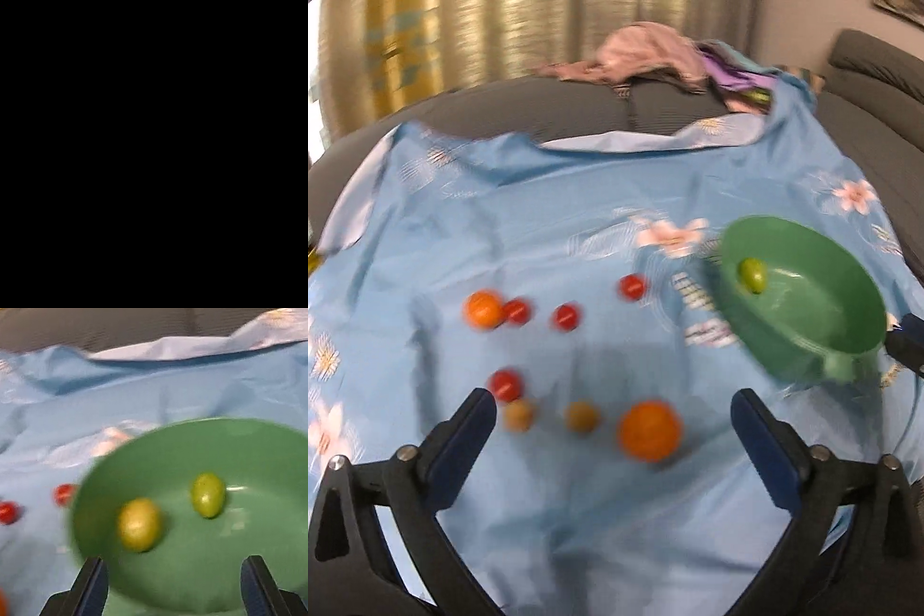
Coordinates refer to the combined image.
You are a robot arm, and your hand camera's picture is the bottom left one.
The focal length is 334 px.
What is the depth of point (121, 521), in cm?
28.2
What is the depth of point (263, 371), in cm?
49.2
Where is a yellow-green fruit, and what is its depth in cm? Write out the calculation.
Location: (139, 525)
Opposite edges: (140, 498), (140, 552)
Size in the image = 552 - 498 = 54 px
Real size ~ 4.7 cm
Distance = focal length * real size / size in the image = 334 * 4.7 / 54 = 29.1 cm
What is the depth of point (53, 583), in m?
0.27
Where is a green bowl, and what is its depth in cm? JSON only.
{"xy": [287, 452], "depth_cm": 27.6}
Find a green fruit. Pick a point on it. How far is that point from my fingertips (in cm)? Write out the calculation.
Where the fingertips would meet: at (179, 569), depth ~ 12.9 cm
Green fruit: at (207, 494), depth ~ 29.9 cm
Ahead = object depth - fingertip depth = 29.9 - 12.9 = 17.0 cm
Right of the fingertips ~ 2.6 cm
Down from the fingertips ~ -2.2 cm
Straight-line distance = sqrt(ahead**2 + right**2 + down**2) = sqrt(17.0**2 + 2.6**2 + (-2.2)**2) = 17.3 cm
